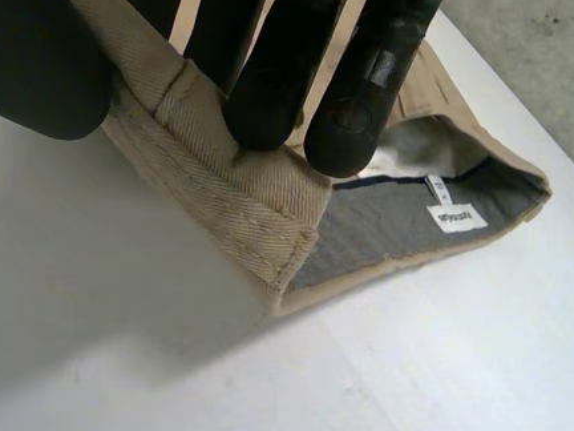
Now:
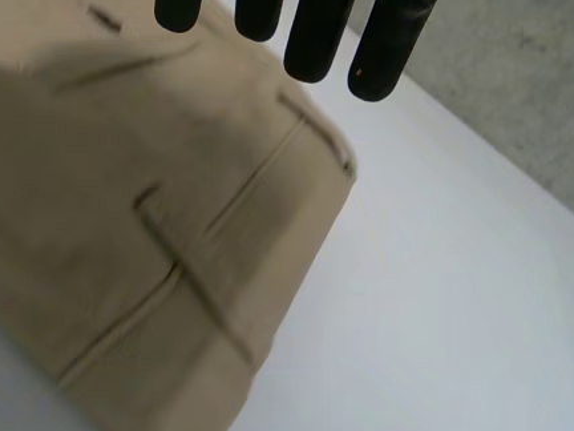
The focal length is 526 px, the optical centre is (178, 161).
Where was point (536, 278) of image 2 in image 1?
out of view
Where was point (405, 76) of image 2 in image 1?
[567, 158]
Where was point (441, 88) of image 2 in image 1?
out of view
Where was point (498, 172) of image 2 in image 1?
out of view
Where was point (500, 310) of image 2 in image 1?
out of view
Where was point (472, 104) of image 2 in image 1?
out of view
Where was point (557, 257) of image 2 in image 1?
out of view
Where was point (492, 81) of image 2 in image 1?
out of view
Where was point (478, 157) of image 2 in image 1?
out of view
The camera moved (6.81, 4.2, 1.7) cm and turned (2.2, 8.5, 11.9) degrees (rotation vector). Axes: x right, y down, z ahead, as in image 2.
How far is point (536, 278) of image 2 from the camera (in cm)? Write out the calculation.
Match in image 1: out of view, so can't triangulate
Estimated depth ~ 45.9 cm
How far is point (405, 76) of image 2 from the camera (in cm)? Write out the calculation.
Match in image 1: (567, 158)
Lens distortion: too large to triangulate
Estimated depth ~ 63.5 cm
